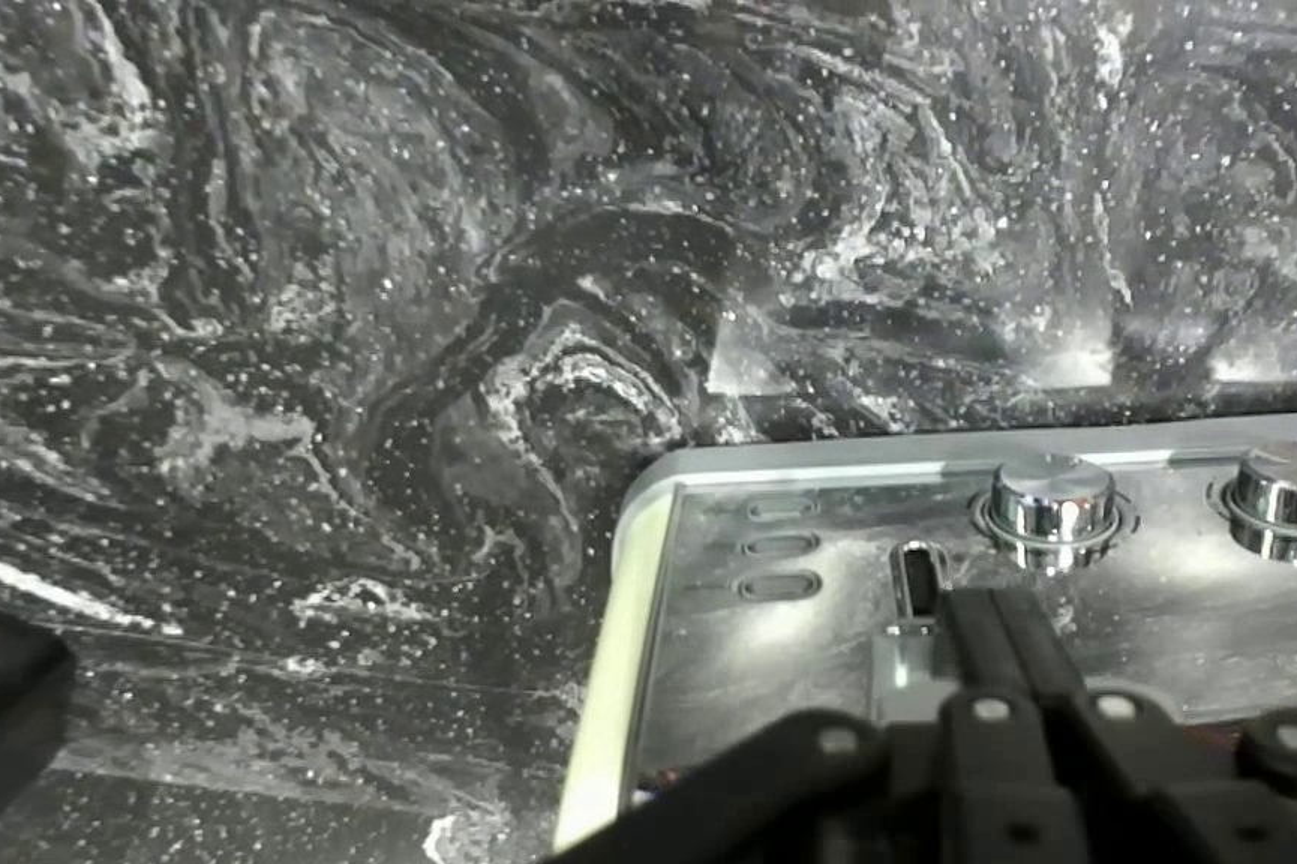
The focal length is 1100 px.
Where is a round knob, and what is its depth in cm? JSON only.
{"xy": [1051, 497], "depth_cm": 24.7}
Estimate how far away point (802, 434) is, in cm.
30.8
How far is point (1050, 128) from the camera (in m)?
0.271
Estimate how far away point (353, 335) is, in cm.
29.5
